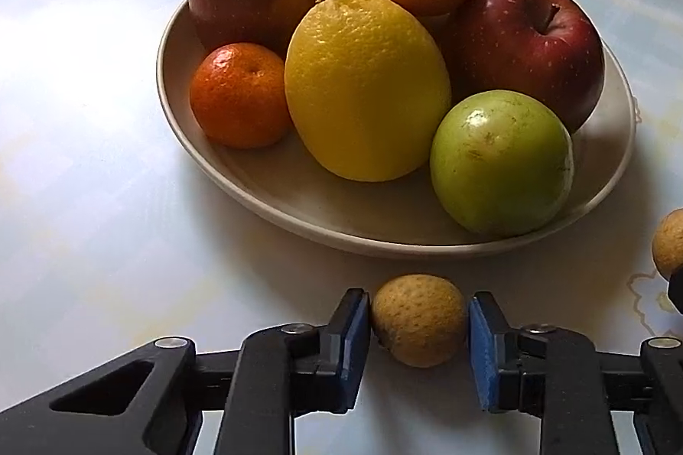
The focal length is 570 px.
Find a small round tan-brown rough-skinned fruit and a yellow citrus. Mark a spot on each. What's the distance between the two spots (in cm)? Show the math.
Small round tan-brown rough-skinned fruit: at (418, 319), depth ≈ 14.4 cm
Yellow citrus: at (366, 87), depth ≈ 16.7 cm
Gap in the image plane ≈ 6.4 cm
Depth gap = 16.7 - 14.4 = 2.3 cm
Straight-line distance = √(gap in the image plane² + depth gap²) = √(6.4² + 2.3²) = 6.8 cm
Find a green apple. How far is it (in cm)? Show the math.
Pixel: (502, 163)
Opposite edges: (502, 90), (502, 238)
Apparent size = 238 - 90 = 148 px
Real size ≈ 4.4 cm
Depth = focal length · real size / apparent size = 570 · 4.4 / 148 = 16.9 cm
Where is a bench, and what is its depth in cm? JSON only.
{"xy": [4, 186], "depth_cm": 17.8}
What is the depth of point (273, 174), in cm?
19.9
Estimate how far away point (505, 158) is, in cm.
15.9
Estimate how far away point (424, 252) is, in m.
0.163
